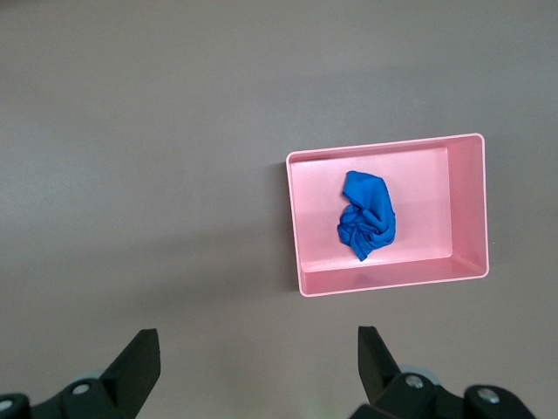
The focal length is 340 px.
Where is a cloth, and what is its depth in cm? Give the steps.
Pixel: (367, 223)
Edges: (361, 260), (374, 176)
Size in pixels = sqrt((374 - 361)^2 + (260 - 176)^2) = 85 px
True size: about 15.8 cm
Distance = focal length * true size / size in pixels = 340 * 15.8 / 85 = 63.2 cm
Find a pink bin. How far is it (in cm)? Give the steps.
Pixel: (432, 176)
Edges: (293, 225), (486, 205)
Size in pixels = sqrt((486 - 293)^2 + (225 - 205)^2) = 194 px
True size: about 33.2 cm
Distance = focal length * true size / size in pixels = 340 * 33.2 / 194 = 58.2 cm
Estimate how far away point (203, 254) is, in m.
0.651
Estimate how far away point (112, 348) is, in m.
0.674
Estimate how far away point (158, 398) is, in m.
0.687
